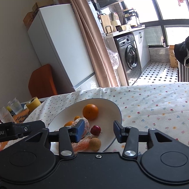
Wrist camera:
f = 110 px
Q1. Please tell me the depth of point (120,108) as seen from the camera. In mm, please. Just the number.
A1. 306

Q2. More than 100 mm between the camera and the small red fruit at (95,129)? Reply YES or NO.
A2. YES.

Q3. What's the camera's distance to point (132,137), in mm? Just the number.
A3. 76

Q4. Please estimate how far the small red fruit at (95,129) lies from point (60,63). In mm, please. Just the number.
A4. 858

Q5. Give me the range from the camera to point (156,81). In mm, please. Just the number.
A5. 1628

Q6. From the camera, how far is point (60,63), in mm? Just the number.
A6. 945

